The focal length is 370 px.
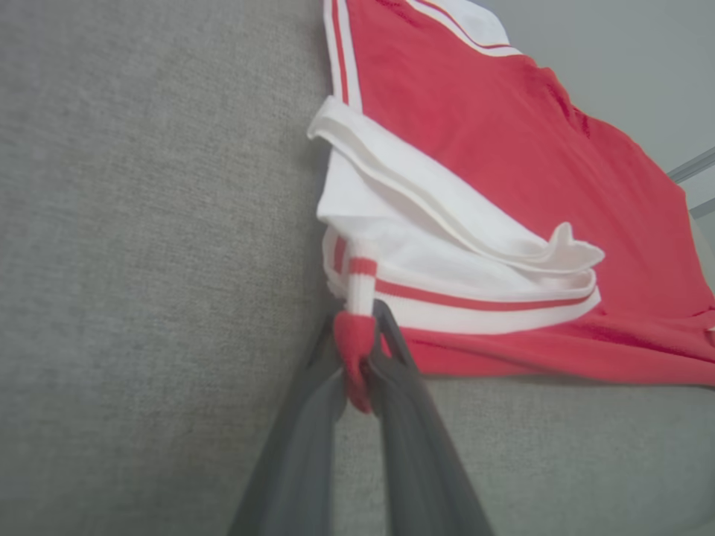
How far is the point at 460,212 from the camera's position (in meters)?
0.139

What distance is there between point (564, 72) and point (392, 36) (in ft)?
2.364

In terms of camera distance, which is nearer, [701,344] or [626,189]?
[701,344]

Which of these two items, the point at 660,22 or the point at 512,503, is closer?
the point at 512,503

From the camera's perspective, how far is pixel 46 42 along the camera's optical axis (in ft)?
0.359

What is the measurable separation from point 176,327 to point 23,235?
0.044 m

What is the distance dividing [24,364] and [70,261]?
27 millimetres

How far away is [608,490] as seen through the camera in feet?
0.533

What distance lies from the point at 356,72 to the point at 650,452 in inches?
10.08

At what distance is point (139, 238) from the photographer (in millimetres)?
104

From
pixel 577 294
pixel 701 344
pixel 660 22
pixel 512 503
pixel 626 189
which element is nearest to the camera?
pixel 512 503

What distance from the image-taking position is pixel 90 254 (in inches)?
3.81

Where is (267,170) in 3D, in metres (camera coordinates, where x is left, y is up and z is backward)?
(0.032, 0.035, -0.133)

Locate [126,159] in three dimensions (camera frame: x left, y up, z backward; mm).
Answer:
(68, 32, -109)

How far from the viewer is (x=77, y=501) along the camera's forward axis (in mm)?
79

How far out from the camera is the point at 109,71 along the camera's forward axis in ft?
0.382

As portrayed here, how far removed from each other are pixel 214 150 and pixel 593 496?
21.4 centimetres

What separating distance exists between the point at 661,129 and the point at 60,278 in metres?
1.139

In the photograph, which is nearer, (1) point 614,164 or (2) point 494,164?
(2) point 494,164

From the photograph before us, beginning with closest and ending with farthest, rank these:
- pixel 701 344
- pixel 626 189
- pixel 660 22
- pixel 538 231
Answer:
1. pixel 538 231
2. pixel 701 344
3. pixel 626 189
4. pixel 660 22

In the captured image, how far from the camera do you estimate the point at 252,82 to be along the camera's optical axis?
0.144 m

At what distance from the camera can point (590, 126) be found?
1.029ft

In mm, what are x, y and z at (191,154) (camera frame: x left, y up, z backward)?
(54, 37, -120)
